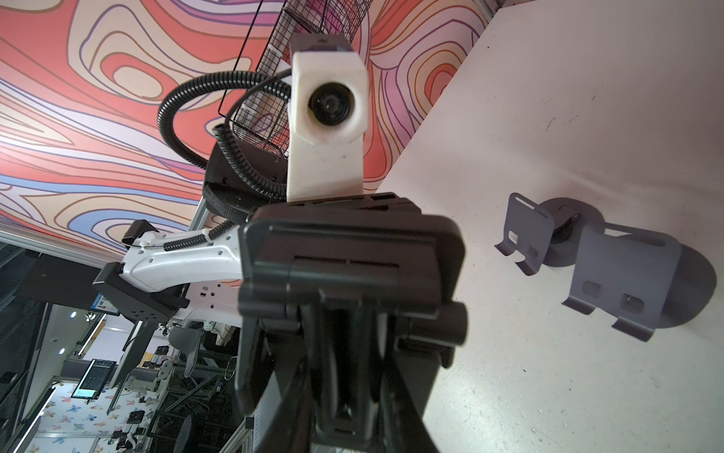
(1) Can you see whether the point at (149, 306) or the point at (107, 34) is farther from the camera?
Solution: the point at (107, 34)
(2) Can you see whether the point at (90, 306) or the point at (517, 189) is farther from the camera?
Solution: the point at (90, 306)
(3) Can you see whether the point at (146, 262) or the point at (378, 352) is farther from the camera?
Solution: the point at (146, 262)
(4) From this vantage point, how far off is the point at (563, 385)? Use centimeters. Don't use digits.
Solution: twenty-seven centimetres
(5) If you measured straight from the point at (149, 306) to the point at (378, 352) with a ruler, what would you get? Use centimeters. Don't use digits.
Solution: thirty-eight centimetres
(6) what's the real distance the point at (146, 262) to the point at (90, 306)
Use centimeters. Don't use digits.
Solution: sixty-nine centimetres
